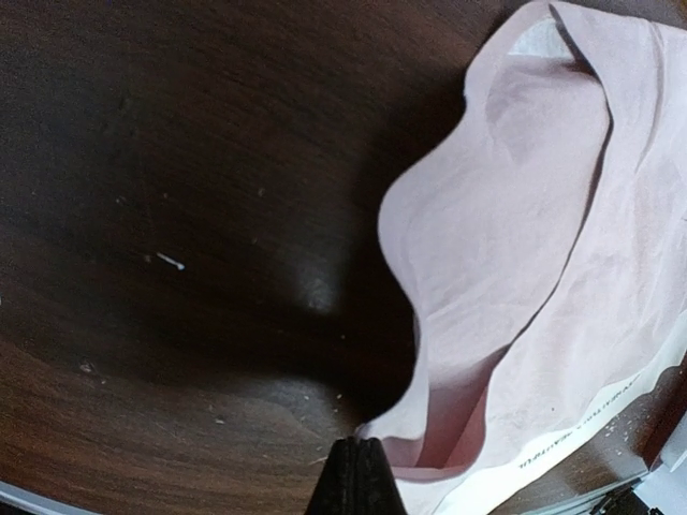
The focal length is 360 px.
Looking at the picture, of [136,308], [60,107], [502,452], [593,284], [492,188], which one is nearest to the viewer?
[60,107]

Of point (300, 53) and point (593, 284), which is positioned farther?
point (593, 284)

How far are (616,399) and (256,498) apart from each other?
0.847ft

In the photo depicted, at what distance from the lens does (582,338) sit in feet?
0.48

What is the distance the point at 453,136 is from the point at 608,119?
0.07m

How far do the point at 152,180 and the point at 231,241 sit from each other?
0.99 inches

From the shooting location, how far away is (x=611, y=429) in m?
0.24

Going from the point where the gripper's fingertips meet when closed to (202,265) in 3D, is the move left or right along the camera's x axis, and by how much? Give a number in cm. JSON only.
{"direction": "left", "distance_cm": 4.0}

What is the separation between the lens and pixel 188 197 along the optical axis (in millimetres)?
80

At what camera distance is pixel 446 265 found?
0.367ft

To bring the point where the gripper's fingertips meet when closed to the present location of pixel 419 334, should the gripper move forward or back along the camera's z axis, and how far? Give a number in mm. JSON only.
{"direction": "forward", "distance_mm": 22}

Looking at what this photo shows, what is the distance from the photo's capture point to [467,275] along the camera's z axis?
0.12 metres

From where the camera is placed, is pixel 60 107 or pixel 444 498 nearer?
pixel 60 107

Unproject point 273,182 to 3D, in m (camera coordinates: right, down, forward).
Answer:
(-0.020, -0.021, 0.085)

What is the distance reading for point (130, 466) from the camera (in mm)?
103

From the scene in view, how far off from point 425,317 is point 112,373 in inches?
3.98

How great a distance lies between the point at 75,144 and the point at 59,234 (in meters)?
0.02

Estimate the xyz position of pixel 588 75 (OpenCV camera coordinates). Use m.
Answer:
(0.080, -0.066, 0.093)

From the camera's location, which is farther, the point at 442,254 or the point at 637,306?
the point at 637,306

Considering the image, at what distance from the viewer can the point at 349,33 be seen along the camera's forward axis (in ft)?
0.25

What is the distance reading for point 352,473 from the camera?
0.243 ft

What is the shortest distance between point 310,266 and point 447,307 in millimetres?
50

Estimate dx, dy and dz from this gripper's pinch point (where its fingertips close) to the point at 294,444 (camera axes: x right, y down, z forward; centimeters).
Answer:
(-2.3, 1.3, 2.8)

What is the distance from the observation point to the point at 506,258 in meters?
0.12

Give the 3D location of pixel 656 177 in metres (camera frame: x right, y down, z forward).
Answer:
(0.152, -0.045, 0.133)

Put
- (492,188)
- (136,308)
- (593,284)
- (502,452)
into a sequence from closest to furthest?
(136,308) → (492,188) → (593,284) → (502,452)

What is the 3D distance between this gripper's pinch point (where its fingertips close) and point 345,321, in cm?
3.9
